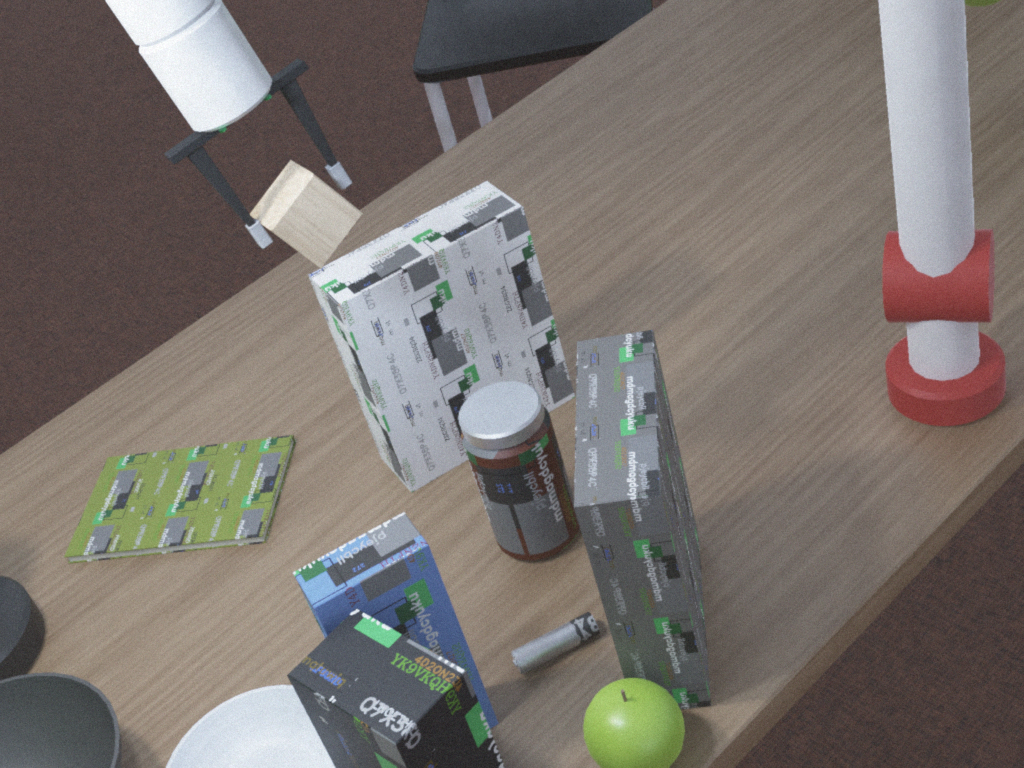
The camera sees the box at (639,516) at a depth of 86.9cm.
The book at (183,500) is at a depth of 127.6cm.
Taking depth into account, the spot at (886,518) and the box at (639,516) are 29.3cm apart.
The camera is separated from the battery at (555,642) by 103.9cm.
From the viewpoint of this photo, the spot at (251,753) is 104.3cm away.
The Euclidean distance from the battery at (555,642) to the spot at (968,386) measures 38.1cm.
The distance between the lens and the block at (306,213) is 90.9cm.
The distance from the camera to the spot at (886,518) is 107.7cm.
